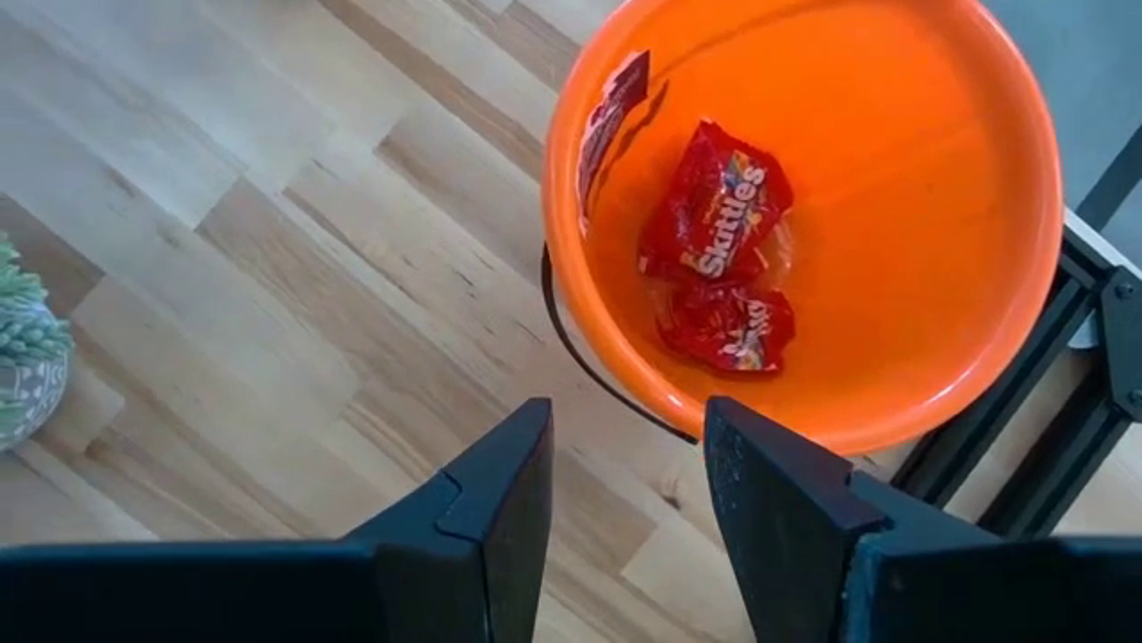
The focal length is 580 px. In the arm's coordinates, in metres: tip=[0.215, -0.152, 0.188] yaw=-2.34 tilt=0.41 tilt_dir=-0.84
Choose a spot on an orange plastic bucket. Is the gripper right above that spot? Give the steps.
Orange plastic bucket: pixel (875, 88)
Going straight down, the gripper lands at: (608, 390)
Gap right in the image ~ 0.105 m
Gap up in the image ~ 0.114 m
Image right, in the arm's axes = (cos(yaw), sin(yaw)) = (cos(-2.34), sin(-2.34)) = (-0.696, -0.718)
Image up, in the arm's axes = (-sin(yaw), cos(yaw)) = (0.718, -0.696)
Move = gap right * image right + gap up * image up = 0.105 * (-0.696, -0.718) + 0.114 * (0.718, -0.696) = (0.009, -0.155) m
Goal = tip + move = (0.215, -0.152) + (0.009, -0.155) = (0.224, -0.307) m
Length of the move = sqrt(0.009**2 + (-0.155)**2) = 0.155 m
Lined up (within 0.02 m)? 0.155 >= 0.02, so no
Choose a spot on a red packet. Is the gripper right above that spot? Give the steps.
Red packet: pixel (727, 202)
Going straight down, the gripper lands at: (608, 390)
Gap right in the image ~ 0.066 m
Gap up in the image ~ 0.087 m
Image right, in the arm's axes = (cos(yaw), sin(yaw)) = (cos(-2.34), sin(-2.34)) = (-0.696, -0.718)
Image up, in the arm's axes = (-sin(yaw), cos(yaw)) = (0.718, -0.696)
Move = gap right * image right + gap up * image up = 0.066 * (-0.696, -0.718) + 0.087 * (0.718, -0.696) = (0.017, -0.108) m
Goal = tip + move = (0.215, -0.152) + (0.017, -0.108) = (0.232, -0.260) m
Length of the move = sqrt(0.017**2 + (-0.108)**2) = 0.109 m
Lined up (within 0.02 m)? 0.109 >= 0.02, so no
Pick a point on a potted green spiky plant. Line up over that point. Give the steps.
Potted green spiky plant: pixel (38, 345)
Going straight down, the gripper lands at: (608, 390)
Gap right in the image ~ -0.229 m
Gap up in the image ~ 0.015 m
Image right, in the arm's axes = (cos(yaw), sin(yaw)) = (cos(-2.34), sin(-2.34)) = (-0.696, -0.718)
Image up, in the arm's axes = (-sin(yaw), cos(yaw)) = (0.718, -0.696)
Move = gap right * image right + gap up * image up = -0.229 * (-0.696, -0.718) + 0.015 * (0.718, -0.696) = (0.170, 0.154) m
Goal = tip + move = (0.215, -0.152) + (0.170, 0.154) = (0.385, 0.002) m
Length of the move = sqrt(0.170**2 + 0.154**2) = 0.229 m
Lined up already (within 0.02 m)? 0.229 >= 0.02, so no
